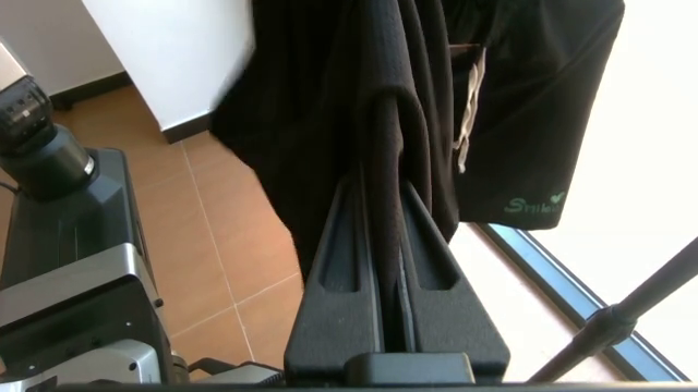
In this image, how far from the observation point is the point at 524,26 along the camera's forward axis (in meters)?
0.382

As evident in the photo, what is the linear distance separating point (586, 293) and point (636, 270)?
162 millimetres

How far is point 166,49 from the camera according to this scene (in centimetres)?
172.1

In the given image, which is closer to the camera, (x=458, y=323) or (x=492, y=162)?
(x=458, y=323)

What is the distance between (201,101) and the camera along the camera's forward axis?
1.973m

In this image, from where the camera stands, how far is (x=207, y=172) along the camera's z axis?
5.947 feet

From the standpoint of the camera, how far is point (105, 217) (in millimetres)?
466

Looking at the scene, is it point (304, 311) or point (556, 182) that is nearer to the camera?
point (304, 311)

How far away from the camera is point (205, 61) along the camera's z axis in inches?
72.79

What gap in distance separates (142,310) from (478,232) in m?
1.253

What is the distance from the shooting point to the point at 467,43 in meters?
0.418

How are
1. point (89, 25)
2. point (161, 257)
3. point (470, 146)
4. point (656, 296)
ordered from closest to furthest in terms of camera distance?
point (656, 296), point (470, 146), point (161, 257), point (89, 25)

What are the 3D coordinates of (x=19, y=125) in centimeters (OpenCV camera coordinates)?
(-38.1, -9.0, 40.8)

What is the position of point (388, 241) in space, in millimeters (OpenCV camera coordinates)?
(12, 11, 95)

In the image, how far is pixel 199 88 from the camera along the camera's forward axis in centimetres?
192.5

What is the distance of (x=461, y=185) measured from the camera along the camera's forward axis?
0.580 m

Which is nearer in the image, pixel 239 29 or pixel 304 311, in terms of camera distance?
pixel 304 311

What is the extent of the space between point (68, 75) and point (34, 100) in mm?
2586

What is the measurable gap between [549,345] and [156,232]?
5.331 ft

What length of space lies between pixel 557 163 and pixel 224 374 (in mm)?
918

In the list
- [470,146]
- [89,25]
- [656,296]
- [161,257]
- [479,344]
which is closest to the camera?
[479,344]

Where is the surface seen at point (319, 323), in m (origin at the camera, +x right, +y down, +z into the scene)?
(-0.006, 0.027, 0.079)

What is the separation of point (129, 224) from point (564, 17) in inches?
22.67
